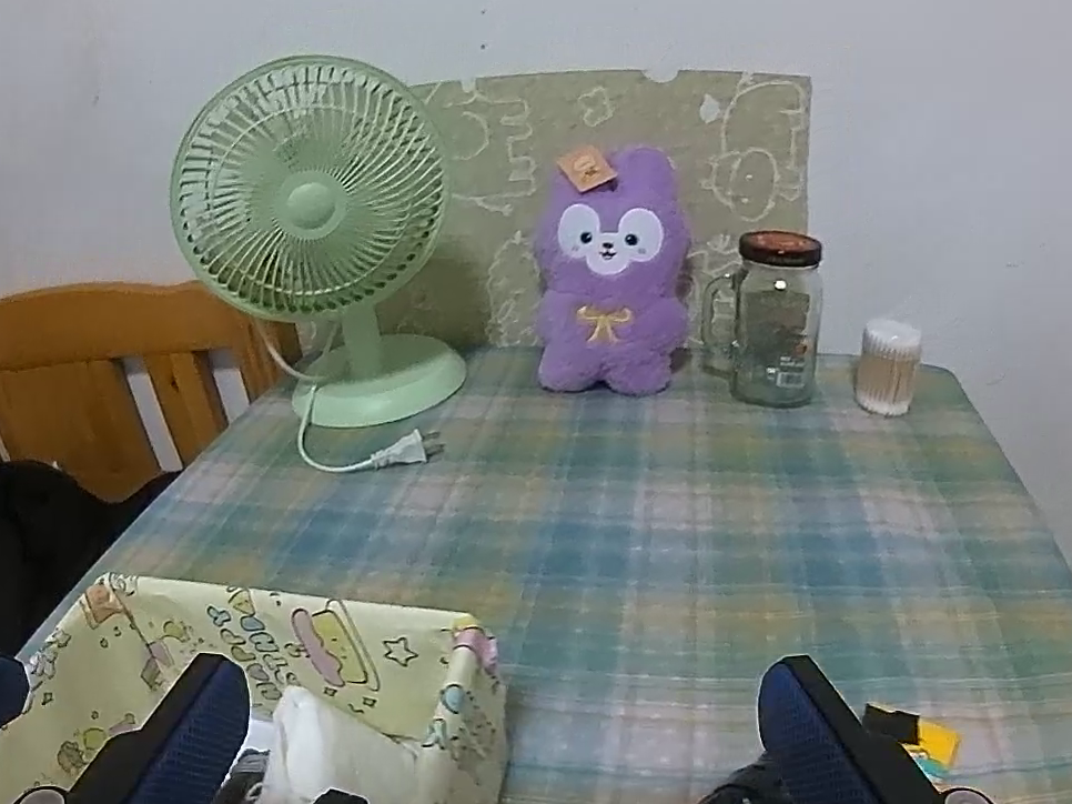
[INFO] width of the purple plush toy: 12 cm
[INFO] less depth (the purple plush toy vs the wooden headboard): The purple plush toy
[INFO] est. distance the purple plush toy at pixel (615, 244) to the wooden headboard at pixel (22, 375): 91 cm
